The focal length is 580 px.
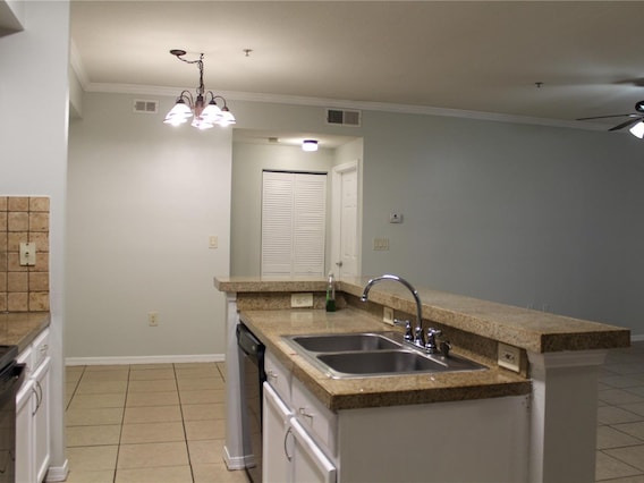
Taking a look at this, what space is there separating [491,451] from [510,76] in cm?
397

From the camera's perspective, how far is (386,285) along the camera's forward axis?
3104mm

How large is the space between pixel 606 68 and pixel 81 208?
4668 mm

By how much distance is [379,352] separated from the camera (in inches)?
87.7

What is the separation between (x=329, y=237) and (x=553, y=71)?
10.5ft

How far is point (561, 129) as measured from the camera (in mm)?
6729

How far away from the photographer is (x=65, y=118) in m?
2.97

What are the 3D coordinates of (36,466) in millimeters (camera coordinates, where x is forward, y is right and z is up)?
(2608, -1261, -995)

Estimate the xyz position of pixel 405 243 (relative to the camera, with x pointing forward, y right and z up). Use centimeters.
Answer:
(618, 89, -2)

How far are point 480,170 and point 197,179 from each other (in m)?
3.06

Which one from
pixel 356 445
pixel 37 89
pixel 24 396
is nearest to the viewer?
pixel 356 445

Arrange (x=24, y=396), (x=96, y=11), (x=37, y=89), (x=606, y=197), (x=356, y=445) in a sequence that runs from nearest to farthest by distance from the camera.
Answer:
(x=356, y=445) → (x=24, y=396) → (x=37, y=89) → (x=96, y=11) → (x=606, y=197)

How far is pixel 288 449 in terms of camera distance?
1.98 meters

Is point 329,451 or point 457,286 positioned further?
point 457,286

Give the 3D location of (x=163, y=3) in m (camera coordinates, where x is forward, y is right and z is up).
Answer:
(3.48, -0.94, 1.41)

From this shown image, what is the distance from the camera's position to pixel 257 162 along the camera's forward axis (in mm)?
6714

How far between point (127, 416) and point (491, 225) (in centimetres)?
429

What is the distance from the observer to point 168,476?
307 centimetres

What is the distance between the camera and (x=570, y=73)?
15.6 feet

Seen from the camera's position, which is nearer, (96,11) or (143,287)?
(96,11)

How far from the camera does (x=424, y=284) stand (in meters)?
6.26

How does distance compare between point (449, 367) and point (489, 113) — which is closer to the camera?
point (449, 367)

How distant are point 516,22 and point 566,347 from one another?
2.76 m
